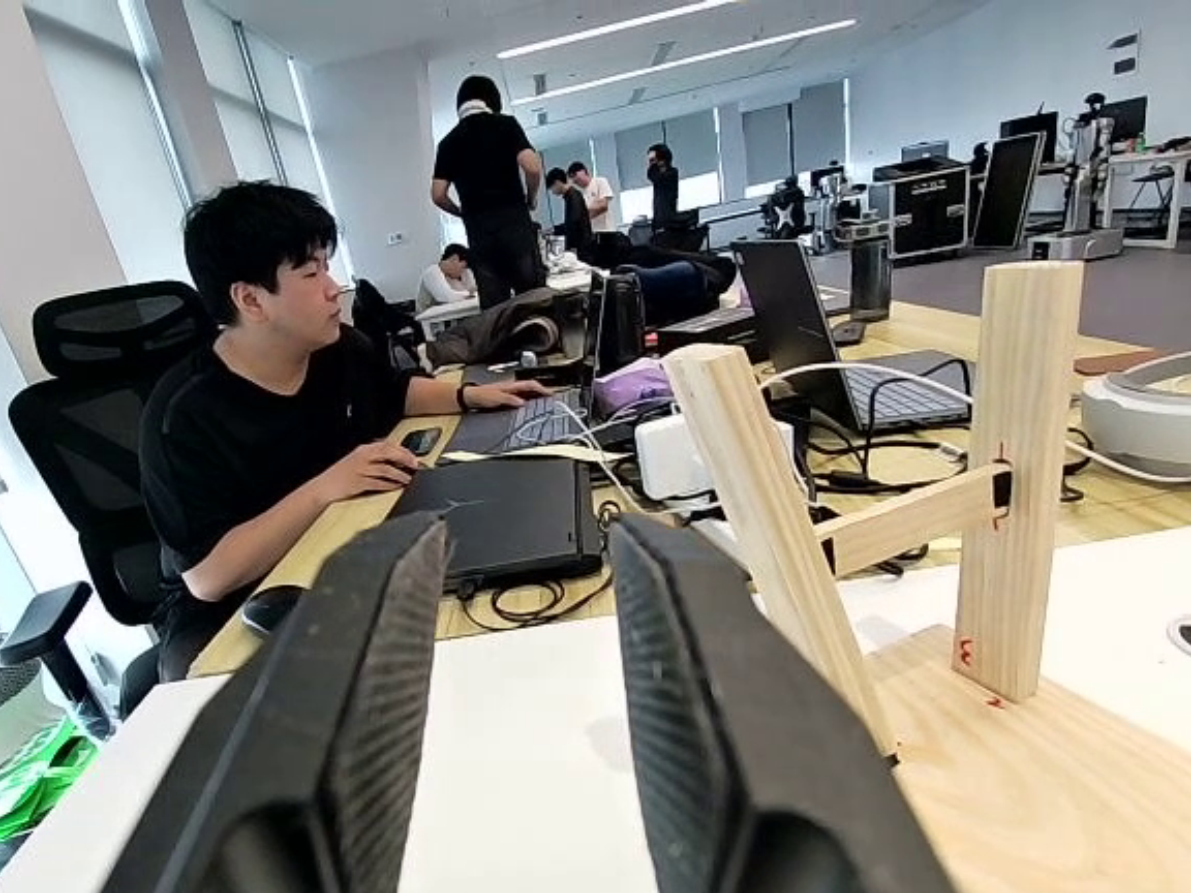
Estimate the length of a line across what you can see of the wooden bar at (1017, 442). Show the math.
True size ≈ 20.4 cm
Endpoints: (994, 689), (1035, 263)
Size in pixels = √((1035 - 994)² + (689 - 263)²) = 428 px
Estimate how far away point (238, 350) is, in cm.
99.2
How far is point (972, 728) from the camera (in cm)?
30.5
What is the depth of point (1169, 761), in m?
0.270
